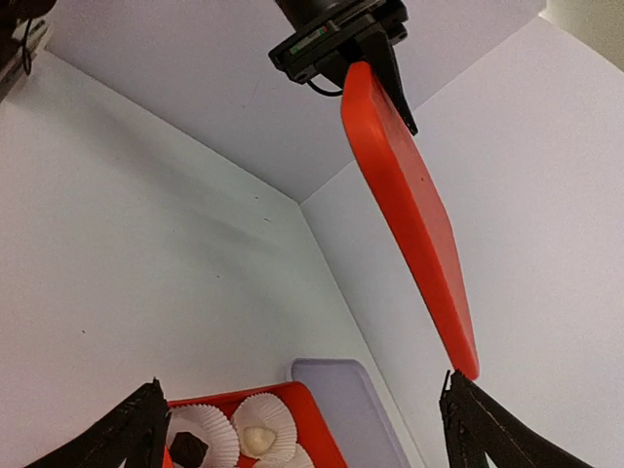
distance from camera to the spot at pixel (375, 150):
11.7 cm
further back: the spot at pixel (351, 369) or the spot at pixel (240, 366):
the spot at pixel (351, 369)
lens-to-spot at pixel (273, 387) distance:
29.4 cm
